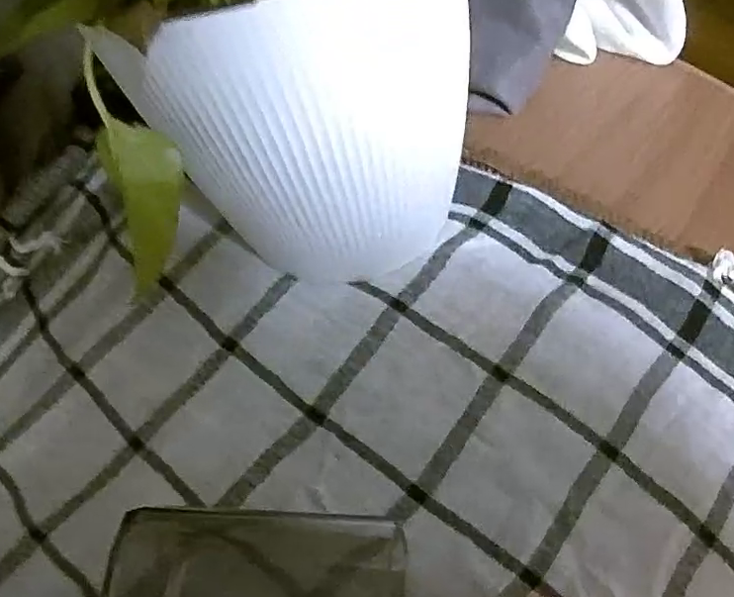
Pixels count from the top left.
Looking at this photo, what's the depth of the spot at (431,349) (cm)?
25.6
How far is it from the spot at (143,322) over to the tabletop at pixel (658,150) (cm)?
29.8
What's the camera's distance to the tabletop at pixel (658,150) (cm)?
32.0
